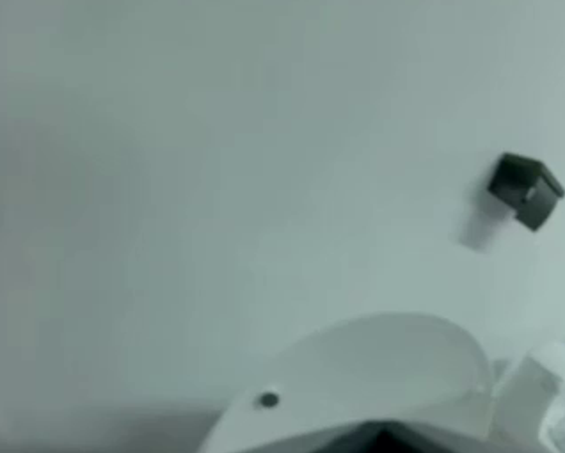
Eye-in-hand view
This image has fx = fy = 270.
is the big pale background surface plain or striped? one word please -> plain
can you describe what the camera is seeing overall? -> it's a slightly blurry view of a mostly empty, pale grey-green surface. a small dark boxy object sits over on the right, and a smooth white curved part pokes in from the bottom edge. the rest of the surface looks bare.
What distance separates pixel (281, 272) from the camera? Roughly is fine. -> Somewhere near 0.48 m.
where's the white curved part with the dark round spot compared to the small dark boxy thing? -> it's below and to the left of the dark boxy thing in the picture.
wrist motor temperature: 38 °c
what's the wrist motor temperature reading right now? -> the wrist motor is reading 38 °c.
